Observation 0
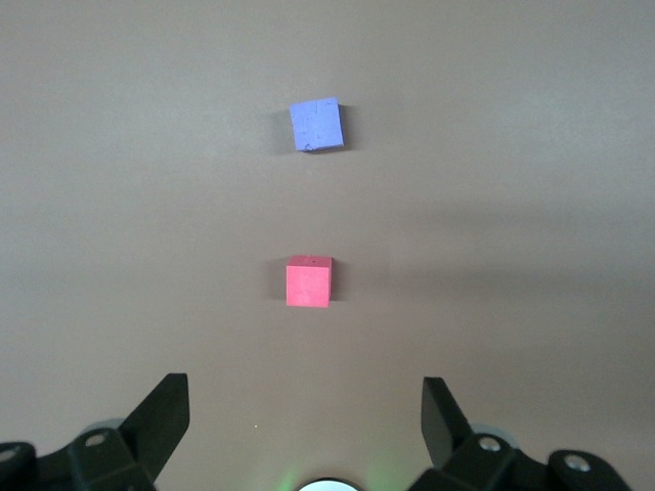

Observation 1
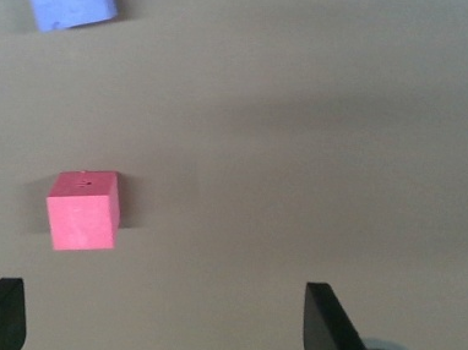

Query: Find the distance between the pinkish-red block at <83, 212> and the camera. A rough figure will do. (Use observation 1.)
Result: 18 inches
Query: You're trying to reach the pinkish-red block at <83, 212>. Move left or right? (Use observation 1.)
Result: left
